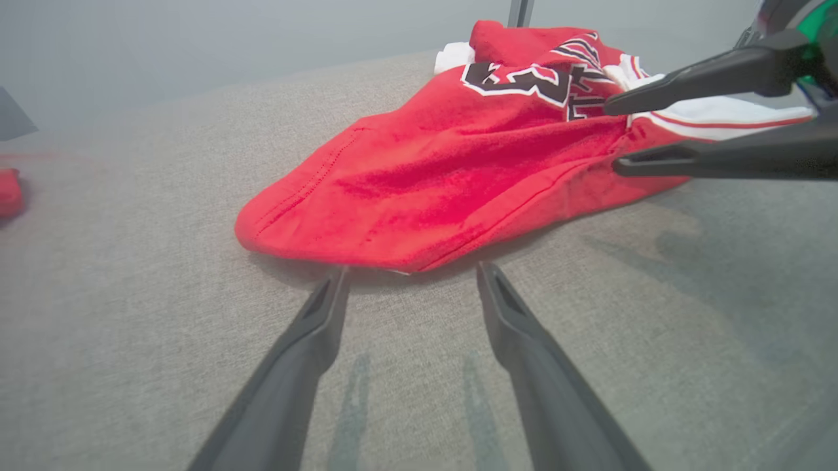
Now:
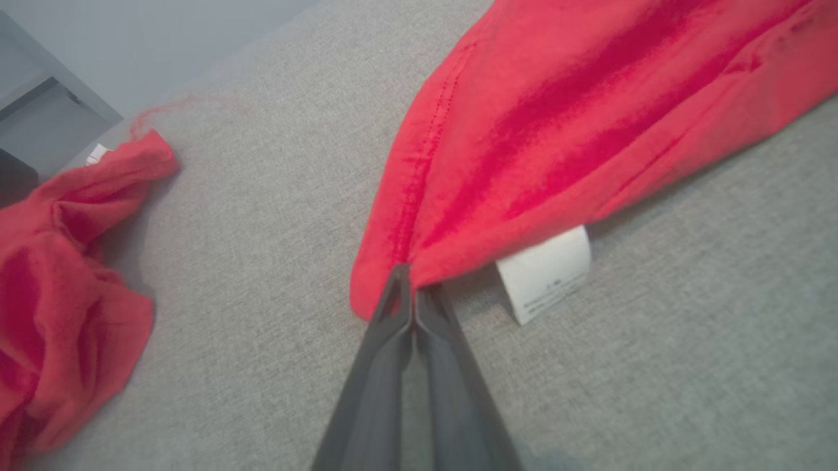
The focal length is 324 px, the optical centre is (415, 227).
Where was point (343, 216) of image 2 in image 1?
[126, 289]
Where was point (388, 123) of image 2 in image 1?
[205, 216]
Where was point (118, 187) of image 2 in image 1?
out of view
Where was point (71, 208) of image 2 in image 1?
out of view
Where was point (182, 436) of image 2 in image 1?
out of view
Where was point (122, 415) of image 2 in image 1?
out of view
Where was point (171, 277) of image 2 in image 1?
out of view
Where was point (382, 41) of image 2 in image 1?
[244, 141]
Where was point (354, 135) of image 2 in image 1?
[174, 218]
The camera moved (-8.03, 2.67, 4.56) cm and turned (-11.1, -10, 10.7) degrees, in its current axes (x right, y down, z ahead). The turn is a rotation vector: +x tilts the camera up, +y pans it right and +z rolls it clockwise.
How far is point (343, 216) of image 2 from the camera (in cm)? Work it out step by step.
Same point in image 1: (126, 289)
Lens distortion: too large to triangulate
Depth ≈ 14.3 cm
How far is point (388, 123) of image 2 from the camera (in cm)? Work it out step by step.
Same point in image 1: (205, 216)
Lens distortion: small
Without the rotation = (205, 216) rotated by (11.1, 10, -10.7) degrees = (271, 188)
Parallax in x = 271 − 388 = -117 px
Pixels from centre = 271 − 415 = -144 px
Depth = (focal length × move right − pixels from centre × move ahead) ÷ parallax = (324 × (-8.03) − (-144) × 4.56) ÷ (-117) = (-2601.72 − (-656.64)) ÷ (-117) = -1945.08 ÷ (-117) = 16.6 cm
